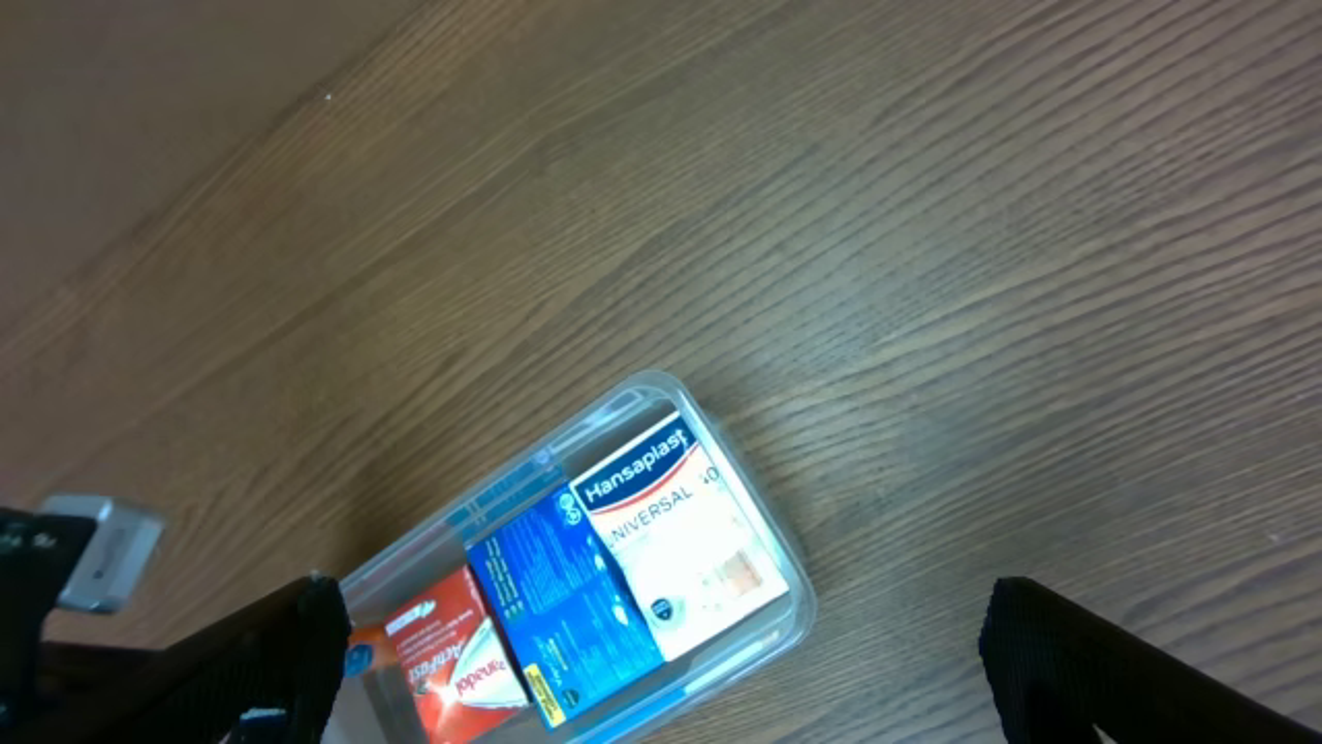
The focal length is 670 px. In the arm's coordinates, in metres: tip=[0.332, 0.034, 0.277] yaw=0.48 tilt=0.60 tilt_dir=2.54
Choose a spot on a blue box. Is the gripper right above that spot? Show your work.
Blue box: pixel (544, 565)
Going straight down, the gripper lands at: (819, 482)
Gap right in the image ≈ -0.149 m
Gap up in the image ≈ -0.048 m
Image right, in the arm's axes = (cos(yaw), sin(yaw)) = (cos(0.48), sin(0.48)) = (0.887, 0.462)
Image up, in the arm's axes = (-sin(yaw), cos(yaw)) = (-0.462, 0.887)
Move = gap right × image right + gap up × image up = -0.149 × (0.887, 0.462) + (-0.048) × (-0.462, 0.887) = (-0.110, -0.111) m
Goal = tip + move = (0.332, 0.034) + (-0.110, -0.111) = (0.222, -0.077) m
Distance to move = √((-0.110)² + (-0.111)²) = 0.156 m
Lined up (within 0.02 m)? 0.156 ≥ 0.02, so no
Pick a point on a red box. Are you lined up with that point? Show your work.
Red box: pixel (469, 695)
Going straight down, the gripper lands at: (819, 482)
Gap right in the image ≈ -0.197 m
Gap up in the image ≈ -0.124 m
Image right, in the arm's axes = (cos(yaw), sin(yaw)) = (cos(0.48), sin(0.48)) = (0.887, 0.462)
Image up, in the arm's axes = (-sin(yaw), cos(yaw)) = (-0.462, 0.887)
Move = gap right × image right + gap up × image up = -0.197 × (0.887, 0.462) + (-0.124) × (-0.462, 0.887) = (-0.117, -0.201) m
Goal = tip + move = (0.332, 0.034) + (-0.117, -0.201) = (0.215, -0.167) m
Distance to move = √((-0.117)² + (-0.201)²) = 0.233 m
Lined up (within 0.02 m)? 0.233 ≥ 0.02, so no
